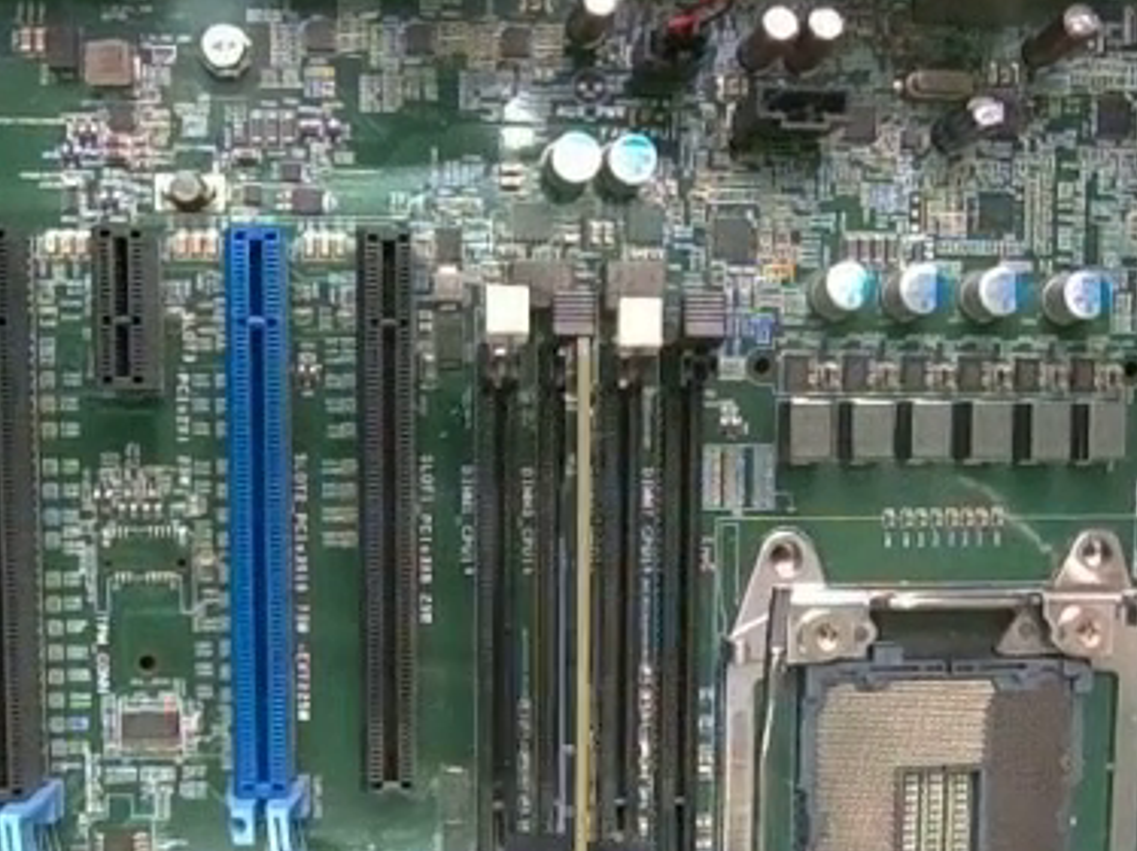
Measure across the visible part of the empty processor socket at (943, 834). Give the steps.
Actual size ≈ 4.8 cm
Endpoints: (807, 834), (1071, 834)
Apparent size = 1071 - 807 = 264 px
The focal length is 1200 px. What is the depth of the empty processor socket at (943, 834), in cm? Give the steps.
Distance = focal length × actual size / apparent size = 1200 × 4.8 / 264 = 21.8 cm
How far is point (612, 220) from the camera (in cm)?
19.8
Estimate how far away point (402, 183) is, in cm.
19.5
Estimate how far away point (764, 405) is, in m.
0.202
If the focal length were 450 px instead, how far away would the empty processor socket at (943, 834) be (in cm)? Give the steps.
Distance = focal length × actual size / apparent size = 450 × 4.8 / 264 = 8.2 cm
